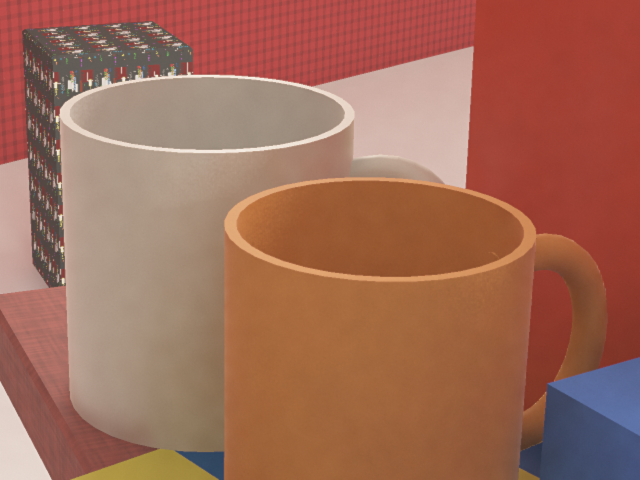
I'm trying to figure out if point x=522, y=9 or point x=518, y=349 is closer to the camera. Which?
point x=518, y=349
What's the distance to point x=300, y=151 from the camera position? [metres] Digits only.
0.442
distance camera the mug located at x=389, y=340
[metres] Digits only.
0.355
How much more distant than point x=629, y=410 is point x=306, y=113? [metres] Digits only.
0.121
